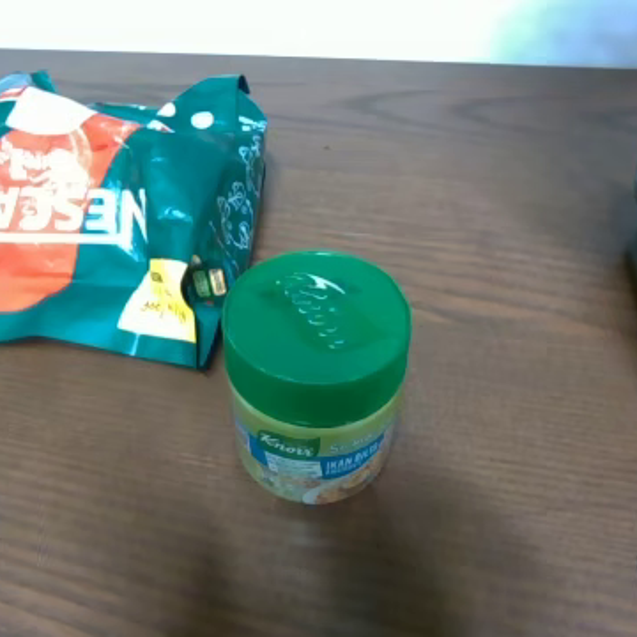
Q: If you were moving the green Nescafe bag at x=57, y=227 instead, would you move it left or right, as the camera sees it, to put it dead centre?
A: Right.
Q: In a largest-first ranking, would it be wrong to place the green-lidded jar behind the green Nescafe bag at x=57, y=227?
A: No.
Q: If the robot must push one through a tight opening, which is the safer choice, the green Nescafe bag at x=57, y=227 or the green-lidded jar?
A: The green-lidded jar.
